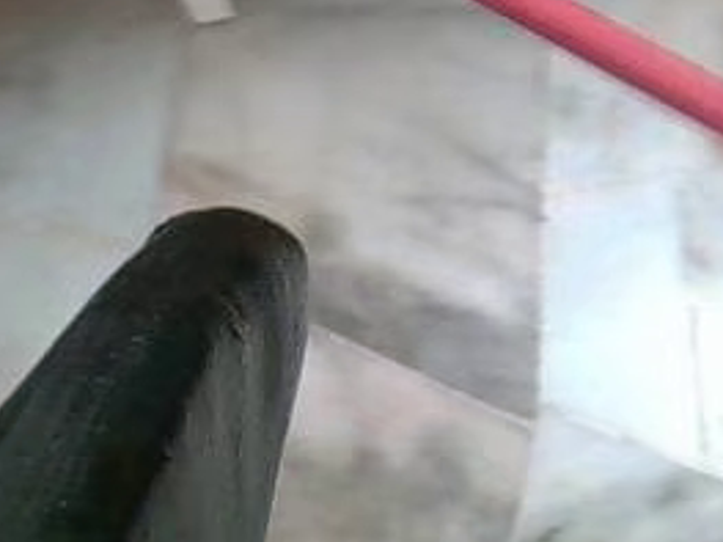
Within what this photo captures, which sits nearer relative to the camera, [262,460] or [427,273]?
[262,460]

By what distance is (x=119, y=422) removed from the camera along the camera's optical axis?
6.9cm

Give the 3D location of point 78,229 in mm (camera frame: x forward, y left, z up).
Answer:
(915, 218, 34)

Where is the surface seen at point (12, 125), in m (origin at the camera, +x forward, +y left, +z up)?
(0.959, 0.282, 0.121)

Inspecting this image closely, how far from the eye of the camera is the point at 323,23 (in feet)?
3.13

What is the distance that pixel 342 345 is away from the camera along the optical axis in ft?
2.79

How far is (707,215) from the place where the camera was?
2.743 feet

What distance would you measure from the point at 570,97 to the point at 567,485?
0.31 m

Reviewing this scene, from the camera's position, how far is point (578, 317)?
0.82 m

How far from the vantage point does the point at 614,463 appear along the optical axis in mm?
783

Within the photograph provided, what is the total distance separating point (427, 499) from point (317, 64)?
0.37 m

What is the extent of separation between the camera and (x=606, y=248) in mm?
841

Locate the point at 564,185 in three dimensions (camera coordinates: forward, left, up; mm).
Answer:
(866, -162, 67)

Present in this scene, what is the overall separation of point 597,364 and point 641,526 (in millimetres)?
120

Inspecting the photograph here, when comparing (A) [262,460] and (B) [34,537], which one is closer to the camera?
(B) [34,537]

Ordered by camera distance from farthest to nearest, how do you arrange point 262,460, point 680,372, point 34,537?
point 680,372, point 262,460, point 34,537

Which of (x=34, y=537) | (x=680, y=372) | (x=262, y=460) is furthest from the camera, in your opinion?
(x=680, y=372)

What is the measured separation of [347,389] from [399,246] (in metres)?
0.12

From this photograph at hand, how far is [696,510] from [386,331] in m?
0.26

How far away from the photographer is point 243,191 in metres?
0.91

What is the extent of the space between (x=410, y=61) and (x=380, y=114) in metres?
0.06

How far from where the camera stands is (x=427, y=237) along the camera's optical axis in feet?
2.85
